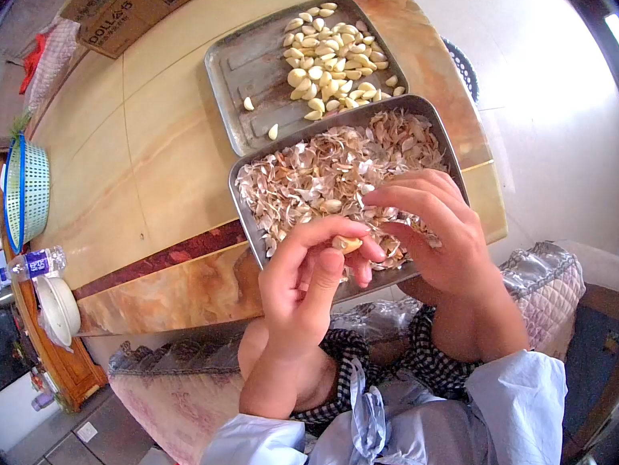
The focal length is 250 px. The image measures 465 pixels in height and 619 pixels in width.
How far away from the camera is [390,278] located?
0.966ft

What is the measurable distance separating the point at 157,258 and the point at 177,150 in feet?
0.58

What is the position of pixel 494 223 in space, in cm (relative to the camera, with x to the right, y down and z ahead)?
(26.4, -1.3, 28.0)

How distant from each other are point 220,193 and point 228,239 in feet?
0.21

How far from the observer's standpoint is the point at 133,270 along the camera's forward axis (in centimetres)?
36.7

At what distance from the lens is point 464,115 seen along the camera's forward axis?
261 millimetres

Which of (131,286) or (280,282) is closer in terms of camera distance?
(280,282)

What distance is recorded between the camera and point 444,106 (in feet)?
0.86

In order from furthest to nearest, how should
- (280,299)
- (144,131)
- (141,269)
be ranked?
(141,269) > (144,131) > (280,299)

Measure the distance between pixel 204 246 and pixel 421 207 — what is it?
0.975 feet

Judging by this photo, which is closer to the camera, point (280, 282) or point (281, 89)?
point (280, 282)

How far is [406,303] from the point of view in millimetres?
592

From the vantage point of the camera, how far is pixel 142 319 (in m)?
0.38

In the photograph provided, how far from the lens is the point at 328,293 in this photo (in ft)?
0.48

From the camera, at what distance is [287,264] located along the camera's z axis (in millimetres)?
147

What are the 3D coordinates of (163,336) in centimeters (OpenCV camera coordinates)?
(-65.1, 46.4, 88.7)

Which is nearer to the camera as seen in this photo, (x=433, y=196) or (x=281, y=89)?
(x=433, y=196)

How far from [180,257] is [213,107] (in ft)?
0.75

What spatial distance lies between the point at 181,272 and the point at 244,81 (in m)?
0.30

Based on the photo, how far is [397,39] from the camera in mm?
252

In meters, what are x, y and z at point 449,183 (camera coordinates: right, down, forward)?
(0.103, -0.036, 0.158)

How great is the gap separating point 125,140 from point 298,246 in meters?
0.41

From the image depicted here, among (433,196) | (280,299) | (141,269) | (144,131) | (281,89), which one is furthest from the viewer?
(141,269)
